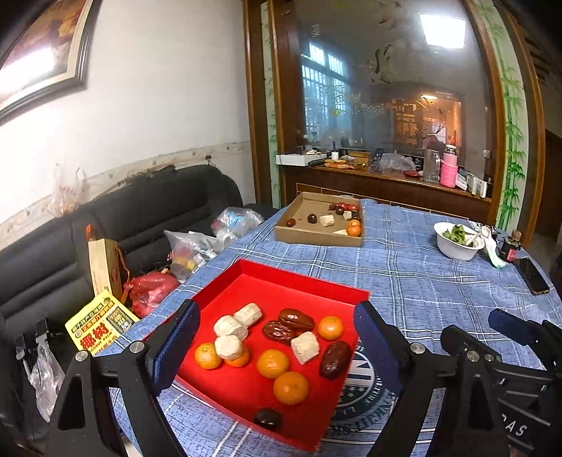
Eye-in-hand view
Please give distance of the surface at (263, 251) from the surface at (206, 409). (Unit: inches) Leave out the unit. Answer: 13
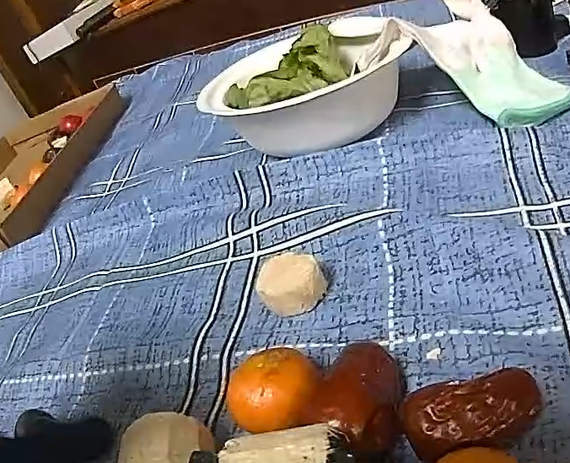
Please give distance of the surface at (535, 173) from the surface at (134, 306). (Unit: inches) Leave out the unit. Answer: 9
